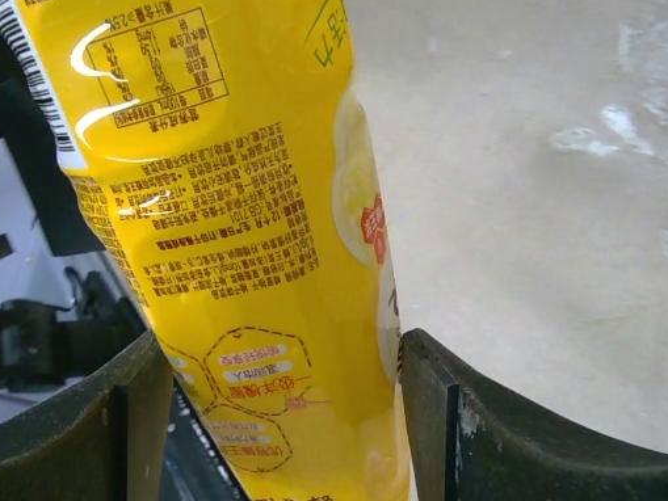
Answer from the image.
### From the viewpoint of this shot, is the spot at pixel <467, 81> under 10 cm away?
No

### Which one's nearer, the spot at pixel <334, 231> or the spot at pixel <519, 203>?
Comparing the spot at pixel <334, 231> with the spot at pixel <519, 203>, the nearer to the camera is the spot at pixel <334, 231>.

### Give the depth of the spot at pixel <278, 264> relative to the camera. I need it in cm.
Along the camera's viewing axis, the spot at pixel <278, 264> is 10.1 cm out.

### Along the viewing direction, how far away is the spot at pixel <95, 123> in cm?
The camera is separated from the spot at pixel <95, 123> by 8.7 cm.

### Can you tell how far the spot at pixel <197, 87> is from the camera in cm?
In camera coordinates, the spot at pixel <197, 87> has a depth of 8.6 cm.

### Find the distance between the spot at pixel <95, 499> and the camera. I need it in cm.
The distance between the lens and the spot at pixel <95, 499> is 7.5 cm.

